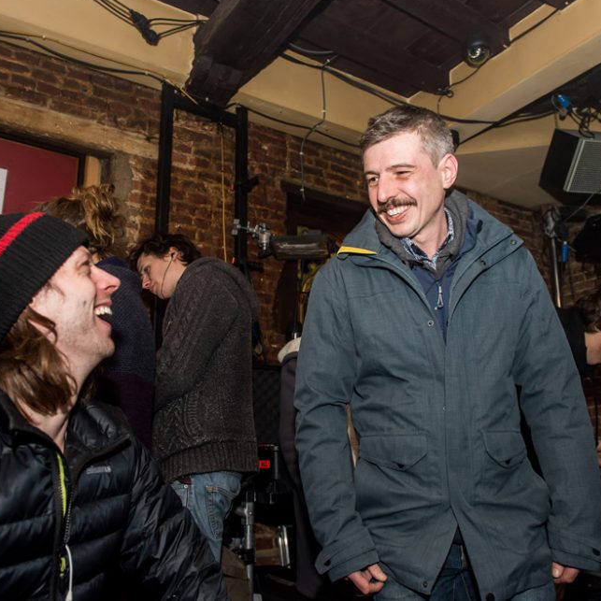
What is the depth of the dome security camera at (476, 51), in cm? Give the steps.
Endpoints: (477, 39), (477, 67)
Actual size ≈ 21.3 cm
Size in the image = 67 - 39 = 28 px
Focal length ≈ 600 px
Depth = focal length × actual size / size in the image = 600 × 21.3 / 28 = 456.4 cm
